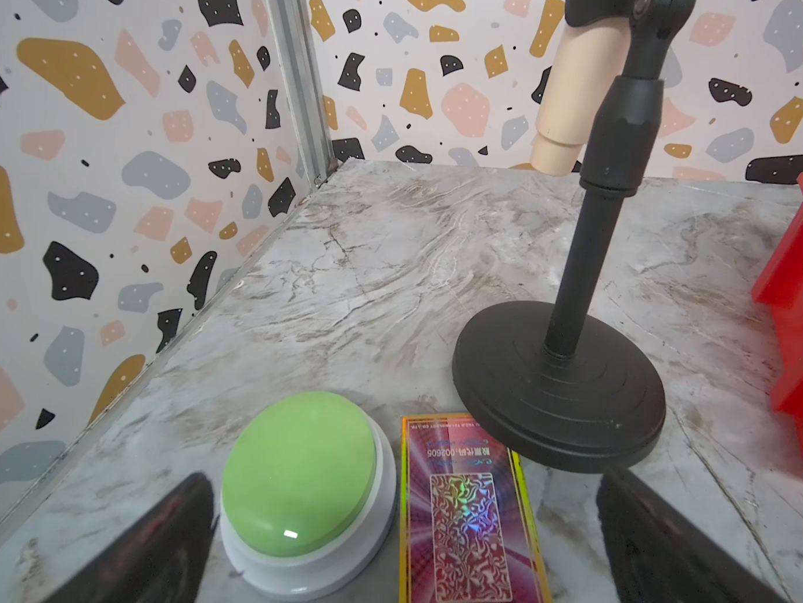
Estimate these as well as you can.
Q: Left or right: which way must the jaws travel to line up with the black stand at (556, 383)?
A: right
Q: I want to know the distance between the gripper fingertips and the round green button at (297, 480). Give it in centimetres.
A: 9.9 centimetres
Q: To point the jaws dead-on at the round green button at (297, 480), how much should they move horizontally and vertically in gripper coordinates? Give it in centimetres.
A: left: 4.6 centimetres / down: 6.7 centimetres
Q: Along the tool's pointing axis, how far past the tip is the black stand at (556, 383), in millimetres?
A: 95 millimetres
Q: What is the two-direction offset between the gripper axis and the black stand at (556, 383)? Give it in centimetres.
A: right: 8.1 centimetres / down: 5.0 centimetres
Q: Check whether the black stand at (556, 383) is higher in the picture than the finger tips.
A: yes
